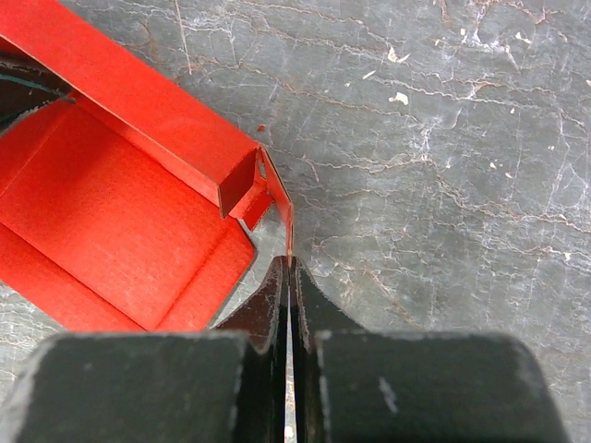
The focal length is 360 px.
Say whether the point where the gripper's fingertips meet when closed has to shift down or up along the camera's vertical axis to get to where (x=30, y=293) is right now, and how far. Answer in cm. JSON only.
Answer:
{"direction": "down", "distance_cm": 2.1}

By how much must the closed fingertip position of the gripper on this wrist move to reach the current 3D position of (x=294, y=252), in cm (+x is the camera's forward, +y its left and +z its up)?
(5.8, -0.2, 0.1)

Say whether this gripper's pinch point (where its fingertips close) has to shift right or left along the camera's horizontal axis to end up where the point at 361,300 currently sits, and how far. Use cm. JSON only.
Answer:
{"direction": "right", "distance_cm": 4.1}

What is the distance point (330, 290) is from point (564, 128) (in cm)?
16.2

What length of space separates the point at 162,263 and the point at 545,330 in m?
0.220

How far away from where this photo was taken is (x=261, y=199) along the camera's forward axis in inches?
7.74

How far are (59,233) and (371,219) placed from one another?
0.176m

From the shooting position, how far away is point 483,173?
0.669ft

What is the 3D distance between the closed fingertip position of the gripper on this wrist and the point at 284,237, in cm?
5.8

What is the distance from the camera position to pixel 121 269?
20.0 cm

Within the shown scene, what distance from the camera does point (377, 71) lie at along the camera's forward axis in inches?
8.08

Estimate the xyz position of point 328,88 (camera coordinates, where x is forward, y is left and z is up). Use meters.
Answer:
(0.206, -0.020, 0.077)

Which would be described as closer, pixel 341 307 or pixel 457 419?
pixel 457 419

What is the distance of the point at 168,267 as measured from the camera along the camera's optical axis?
201 millimetres

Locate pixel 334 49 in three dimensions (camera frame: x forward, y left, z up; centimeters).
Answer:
(20.6, -2.3, 9.9)

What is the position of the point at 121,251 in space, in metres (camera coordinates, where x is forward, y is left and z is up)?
(0.201, 0.096, -0.016)

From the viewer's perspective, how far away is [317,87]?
0.206m

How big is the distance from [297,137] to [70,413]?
0.189 m

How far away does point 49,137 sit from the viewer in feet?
0.665

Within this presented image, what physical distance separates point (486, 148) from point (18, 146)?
0.264 m

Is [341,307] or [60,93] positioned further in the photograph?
[60,93]

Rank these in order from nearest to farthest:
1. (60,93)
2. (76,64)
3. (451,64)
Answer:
(76,64), (60,93), (451,64)

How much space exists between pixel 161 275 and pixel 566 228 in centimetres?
23.0

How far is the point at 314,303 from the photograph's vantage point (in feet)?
0.318

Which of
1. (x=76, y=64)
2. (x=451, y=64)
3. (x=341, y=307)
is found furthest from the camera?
(x=451, y=64)

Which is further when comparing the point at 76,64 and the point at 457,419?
the point at 76,64

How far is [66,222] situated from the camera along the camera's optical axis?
7.91 inches
